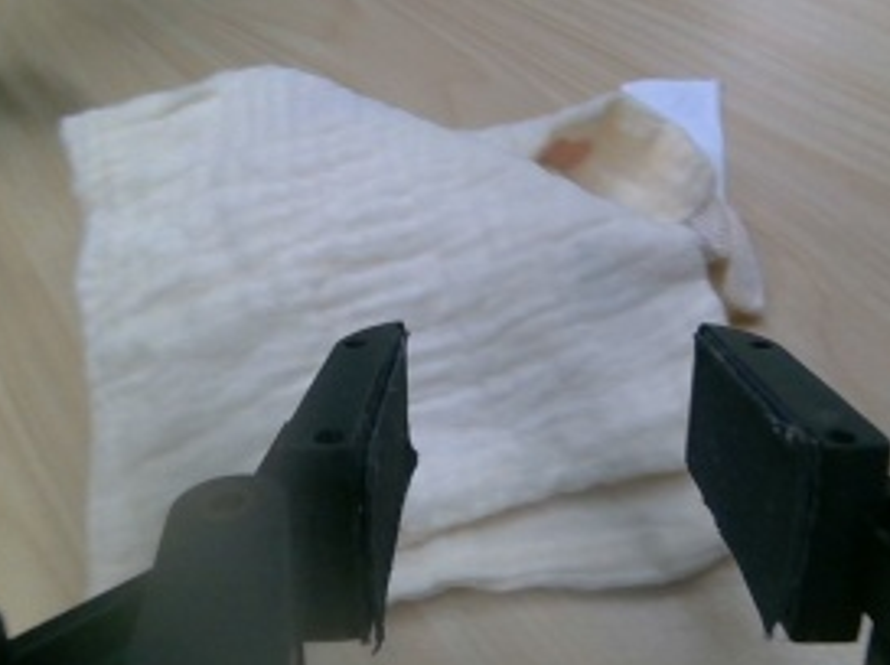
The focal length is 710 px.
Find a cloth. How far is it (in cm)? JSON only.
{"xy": [304, 216], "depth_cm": 16.3}
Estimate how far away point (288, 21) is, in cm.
28.4
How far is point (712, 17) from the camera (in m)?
0.226
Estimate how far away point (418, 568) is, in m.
0.144
